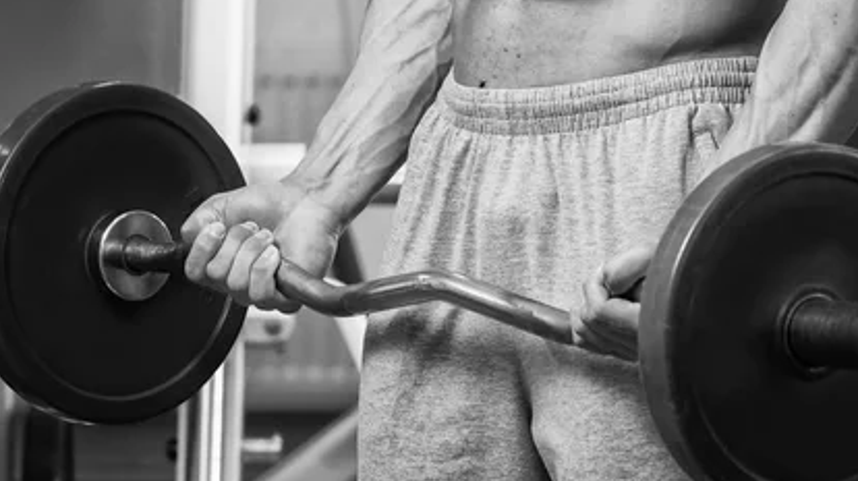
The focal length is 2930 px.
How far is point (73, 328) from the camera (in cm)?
269.2
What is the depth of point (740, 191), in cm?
218.9
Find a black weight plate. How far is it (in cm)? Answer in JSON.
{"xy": [52, 258], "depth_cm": 269.2}
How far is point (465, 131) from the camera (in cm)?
260.2
